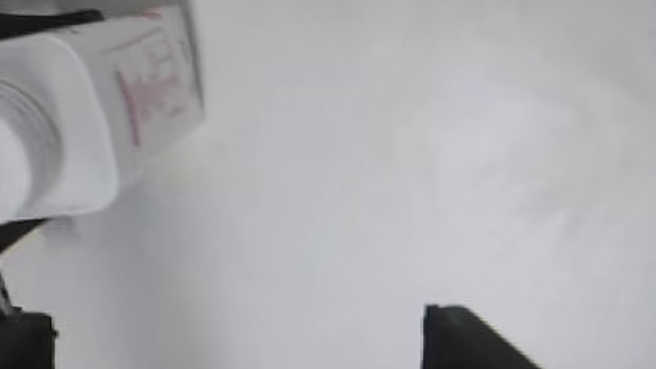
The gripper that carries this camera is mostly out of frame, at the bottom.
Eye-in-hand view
(1) After a 7 cm push forward along its pointing axis, is the end effector still shy of the bottle at pixel column 39, row 124? Return JSON.
Solution: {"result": true}
(2) Relative to the hand, does the bottle at pixel column 39, row 124 fall on the left or right? Return JSON.
Solution: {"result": "left"}
